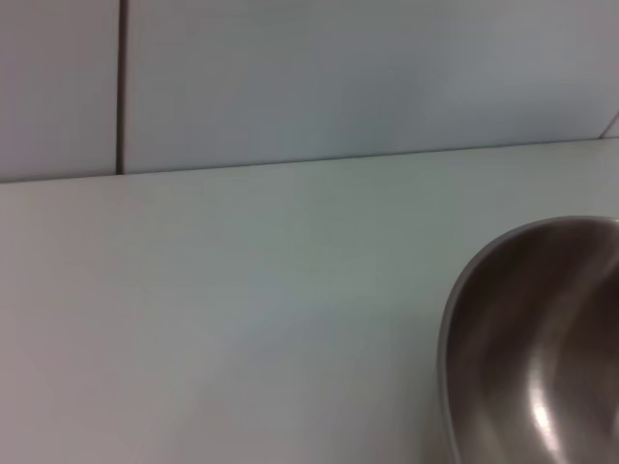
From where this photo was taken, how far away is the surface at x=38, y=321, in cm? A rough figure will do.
26 cm

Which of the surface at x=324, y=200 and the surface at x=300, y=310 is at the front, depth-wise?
The surface at x=300, y=310

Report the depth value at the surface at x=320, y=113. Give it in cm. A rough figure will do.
36 cm

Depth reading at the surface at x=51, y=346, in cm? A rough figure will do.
26 cm

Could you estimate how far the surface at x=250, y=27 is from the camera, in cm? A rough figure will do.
30 cm

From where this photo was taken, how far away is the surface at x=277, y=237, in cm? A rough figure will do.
33 cm

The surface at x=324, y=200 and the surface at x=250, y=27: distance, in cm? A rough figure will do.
11 cm

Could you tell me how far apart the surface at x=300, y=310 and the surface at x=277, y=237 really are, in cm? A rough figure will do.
5 cm

